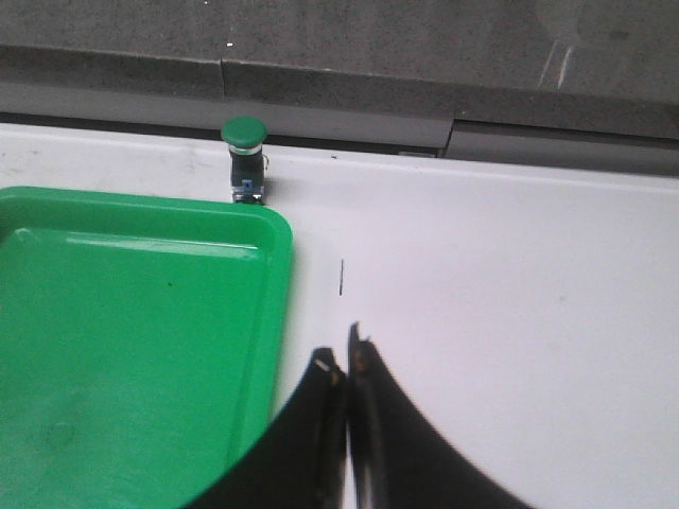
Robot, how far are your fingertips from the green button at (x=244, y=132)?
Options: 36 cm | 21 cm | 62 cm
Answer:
36 cm
